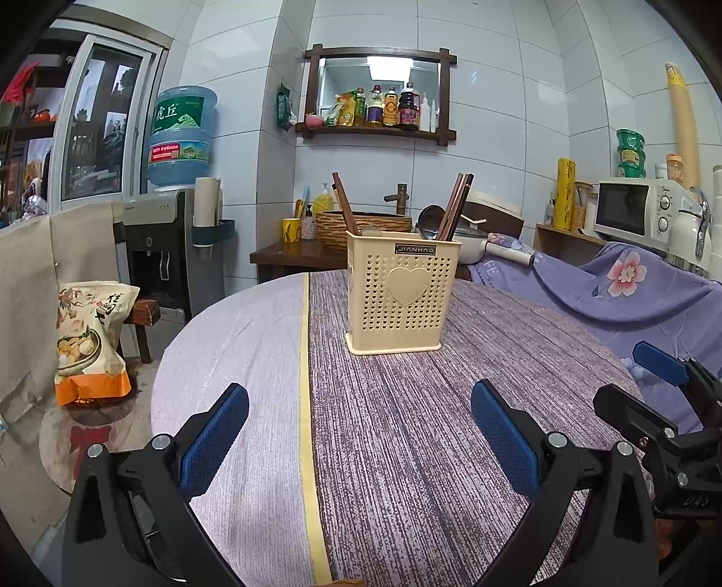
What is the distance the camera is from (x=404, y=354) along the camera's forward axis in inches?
14.55

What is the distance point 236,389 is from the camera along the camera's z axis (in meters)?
0.099

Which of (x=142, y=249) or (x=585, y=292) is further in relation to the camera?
(x=142, y=249)

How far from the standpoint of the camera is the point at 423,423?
247 millimetres

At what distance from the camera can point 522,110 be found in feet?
3.294

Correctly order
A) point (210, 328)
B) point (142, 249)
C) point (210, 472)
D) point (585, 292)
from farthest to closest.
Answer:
point (142, 249), point (585, 292), point (210, 328), point (210, 472)

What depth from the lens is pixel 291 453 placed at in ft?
0.663

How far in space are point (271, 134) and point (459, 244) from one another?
3.292ft

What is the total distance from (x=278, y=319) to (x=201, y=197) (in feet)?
1.994

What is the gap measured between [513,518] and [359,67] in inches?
65.03

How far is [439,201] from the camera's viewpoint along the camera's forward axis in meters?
1.252

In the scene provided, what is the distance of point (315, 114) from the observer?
44.11 inches

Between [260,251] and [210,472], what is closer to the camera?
[210,472]

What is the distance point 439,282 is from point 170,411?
350 mm

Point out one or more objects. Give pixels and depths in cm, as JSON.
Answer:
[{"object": "counter", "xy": [406, 451], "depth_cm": 21.3}, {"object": "utensil holder", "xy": [401, 294], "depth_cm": 34.0}, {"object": "metal spoon", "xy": [430, 221], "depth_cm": 37.4}, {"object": "yellow strip", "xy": [307, 384], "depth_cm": 29.6}]

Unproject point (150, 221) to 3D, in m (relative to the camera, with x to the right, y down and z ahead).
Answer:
(-0.719, -0.282, 0.711)

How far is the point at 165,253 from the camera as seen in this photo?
772 mm

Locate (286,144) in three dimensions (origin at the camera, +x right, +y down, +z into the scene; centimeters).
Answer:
(-34.7, -74.3, 110.6)
